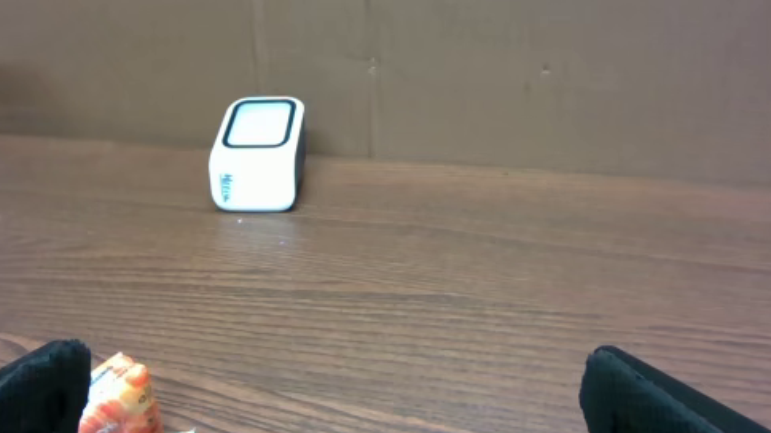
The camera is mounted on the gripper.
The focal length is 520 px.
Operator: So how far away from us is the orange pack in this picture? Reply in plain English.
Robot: In camera coordinates, the orange pack has a depth of 27.0 cm.
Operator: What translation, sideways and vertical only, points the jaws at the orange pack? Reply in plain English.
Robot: Before approaching the orange pack, the arm must first move 11.5 cm to the left and 15.7 cm down.
